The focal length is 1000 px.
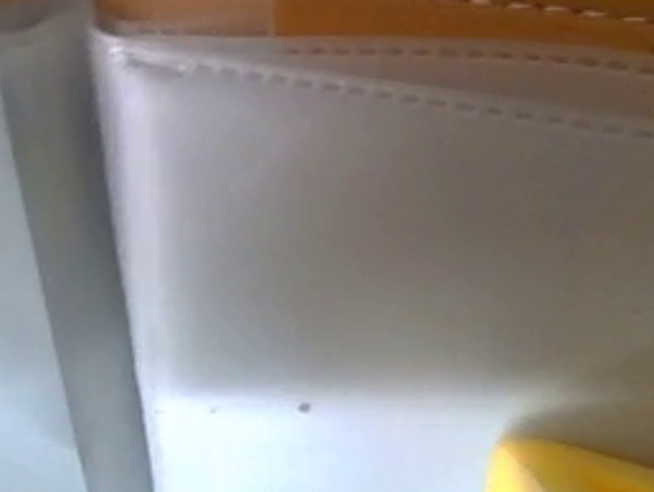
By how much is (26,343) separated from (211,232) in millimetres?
28

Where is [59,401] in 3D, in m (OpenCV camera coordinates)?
(-0.028, 0.016, 0.106)

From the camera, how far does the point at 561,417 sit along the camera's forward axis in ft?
0.291

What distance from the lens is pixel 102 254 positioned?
0.097 meters

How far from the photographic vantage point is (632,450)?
88mm

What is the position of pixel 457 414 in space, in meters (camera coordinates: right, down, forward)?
(0.011, 0.015, 0.092)

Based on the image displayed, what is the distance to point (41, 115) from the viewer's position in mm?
87

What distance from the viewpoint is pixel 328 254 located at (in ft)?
0.279

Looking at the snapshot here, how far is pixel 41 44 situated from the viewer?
0.084 m

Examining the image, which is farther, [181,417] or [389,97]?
[181,417]

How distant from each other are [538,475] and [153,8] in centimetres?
5.0

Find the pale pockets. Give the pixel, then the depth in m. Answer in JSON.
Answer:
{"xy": [419, 348], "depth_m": 0.089}

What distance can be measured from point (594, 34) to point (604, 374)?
0.028 meters

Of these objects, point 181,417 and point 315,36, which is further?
point 181,417

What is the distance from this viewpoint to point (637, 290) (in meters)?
0.080

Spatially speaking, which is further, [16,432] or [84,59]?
[16,432]

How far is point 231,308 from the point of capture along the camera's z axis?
0.091 meters

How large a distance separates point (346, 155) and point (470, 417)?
0.090 feet
